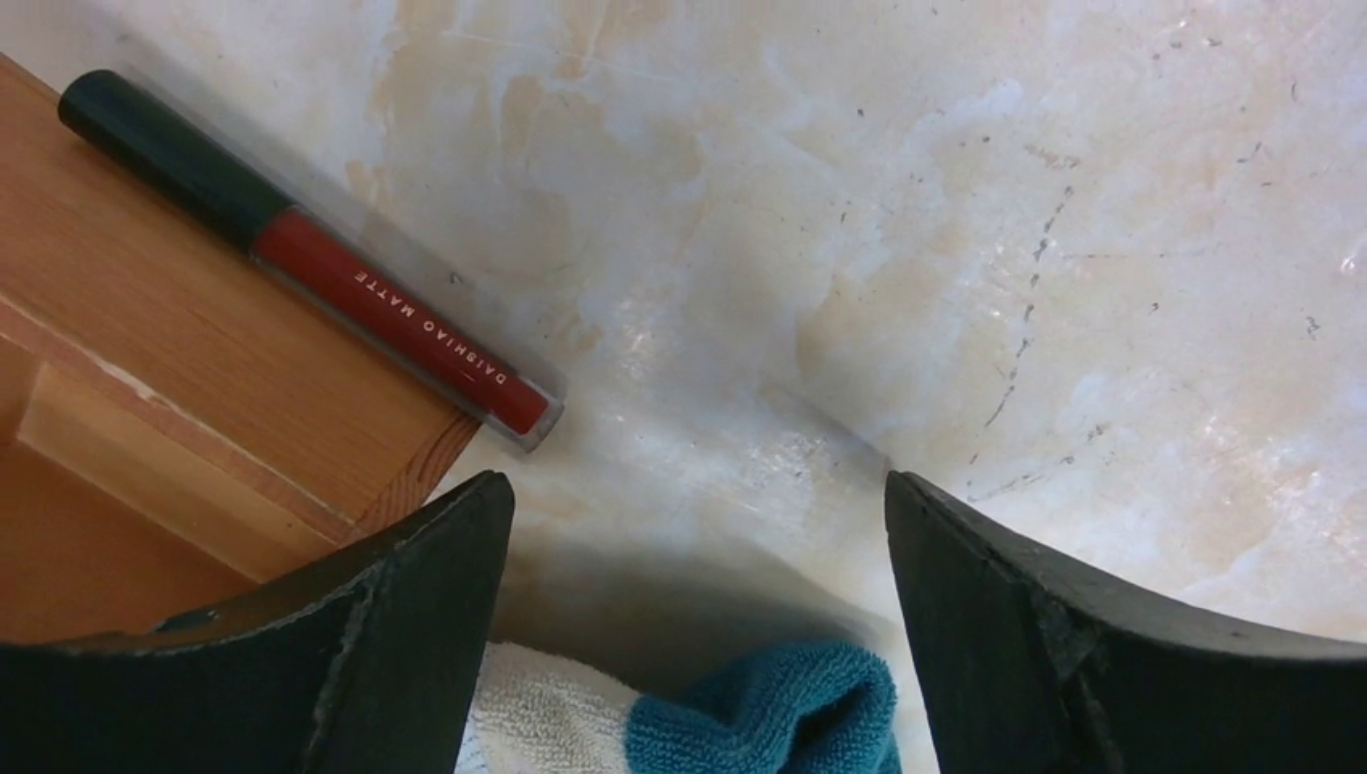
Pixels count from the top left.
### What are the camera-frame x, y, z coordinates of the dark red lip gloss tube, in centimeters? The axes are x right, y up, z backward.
(-10.4, 4.9, -12.3)

